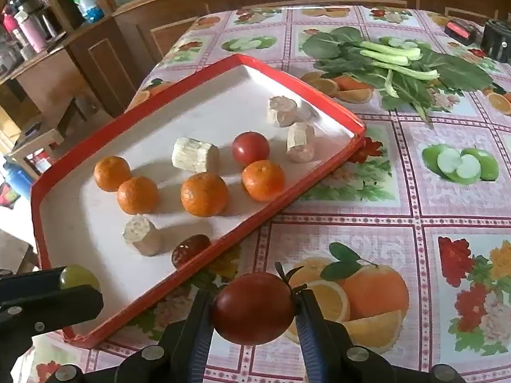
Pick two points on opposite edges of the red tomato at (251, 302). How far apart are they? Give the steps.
Actual span ~ 2.8 cm
Edges: (248, 273), (257, 345)
Apparent span = sqrt((257 - 248)**2 + (345 - 273)**2) = 73 px
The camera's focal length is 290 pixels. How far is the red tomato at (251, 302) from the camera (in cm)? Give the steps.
Distance = focal length * actual span / apparent span = 290 * 2.8 / 73 = 11.1 cm
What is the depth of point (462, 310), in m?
0.161
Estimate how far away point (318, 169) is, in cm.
20.9
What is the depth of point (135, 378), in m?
0.065
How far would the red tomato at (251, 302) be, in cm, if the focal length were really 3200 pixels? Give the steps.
Distance = focal length * actual span / apparent span = 3200 * 2.8 / 73 = 122.7 cm
